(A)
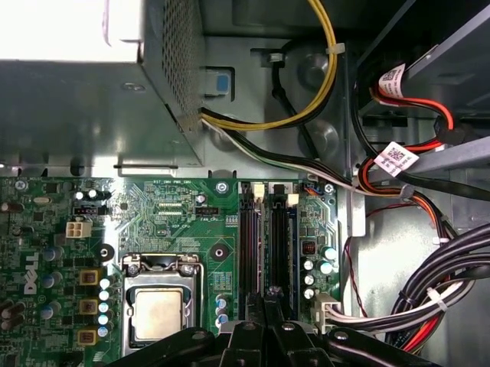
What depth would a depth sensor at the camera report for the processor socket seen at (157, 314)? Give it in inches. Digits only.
7.5
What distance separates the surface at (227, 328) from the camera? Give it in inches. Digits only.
4.1
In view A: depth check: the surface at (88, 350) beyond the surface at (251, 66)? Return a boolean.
False
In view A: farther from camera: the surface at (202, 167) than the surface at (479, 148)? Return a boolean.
True
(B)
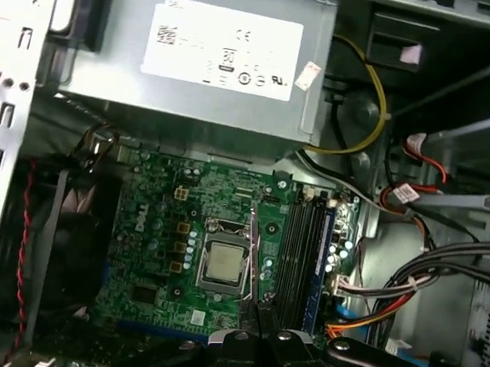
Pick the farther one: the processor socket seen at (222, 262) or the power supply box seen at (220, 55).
processor socket
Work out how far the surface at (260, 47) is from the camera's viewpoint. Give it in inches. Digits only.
6.9
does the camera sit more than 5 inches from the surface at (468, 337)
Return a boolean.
True
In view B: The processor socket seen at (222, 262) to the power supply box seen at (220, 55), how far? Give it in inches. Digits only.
7.6
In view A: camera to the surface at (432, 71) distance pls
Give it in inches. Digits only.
5.8
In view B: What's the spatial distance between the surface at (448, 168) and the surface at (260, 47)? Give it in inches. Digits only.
10.2
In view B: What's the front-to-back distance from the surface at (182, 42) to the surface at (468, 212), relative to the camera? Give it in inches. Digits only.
4.3
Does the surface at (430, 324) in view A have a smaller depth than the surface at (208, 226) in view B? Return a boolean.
True
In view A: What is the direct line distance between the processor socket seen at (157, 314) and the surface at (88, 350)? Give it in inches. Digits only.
2.0
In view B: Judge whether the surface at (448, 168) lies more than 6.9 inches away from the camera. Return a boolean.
True
